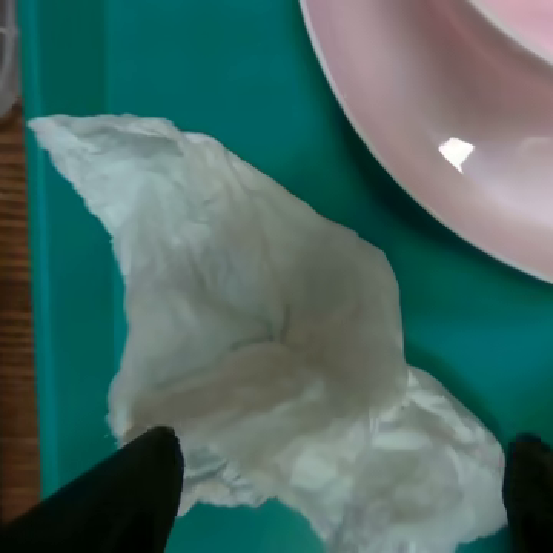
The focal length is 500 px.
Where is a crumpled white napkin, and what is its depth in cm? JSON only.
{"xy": [263, 346], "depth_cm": 13.7}
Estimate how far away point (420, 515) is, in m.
0.14
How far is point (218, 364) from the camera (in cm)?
13.6
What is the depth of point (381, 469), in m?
0.14
